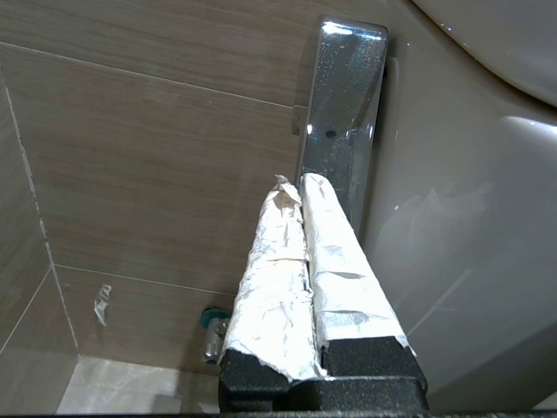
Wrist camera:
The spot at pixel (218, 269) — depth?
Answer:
About 57.8 centimeters from the camera.
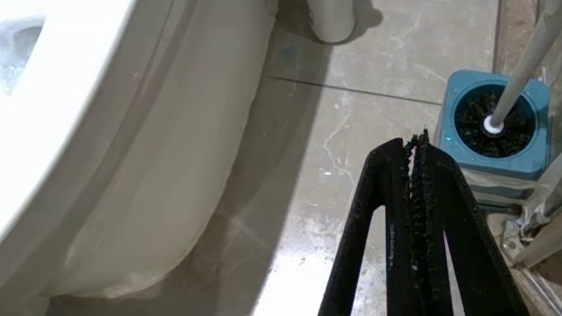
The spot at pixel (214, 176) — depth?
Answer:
About 69.5 centimeters from the camera.
